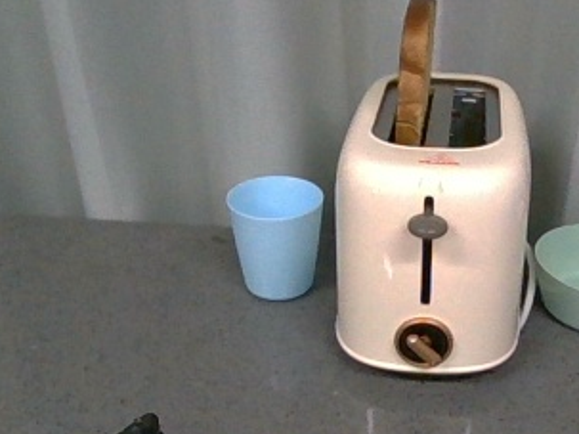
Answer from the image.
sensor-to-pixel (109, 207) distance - 801 millimetres
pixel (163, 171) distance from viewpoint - 792 millimetres
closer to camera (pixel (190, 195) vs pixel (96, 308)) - pixel (96, 308)
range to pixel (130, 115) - 756 millimetres
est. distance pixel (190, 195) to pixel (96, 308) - 177 millimetres
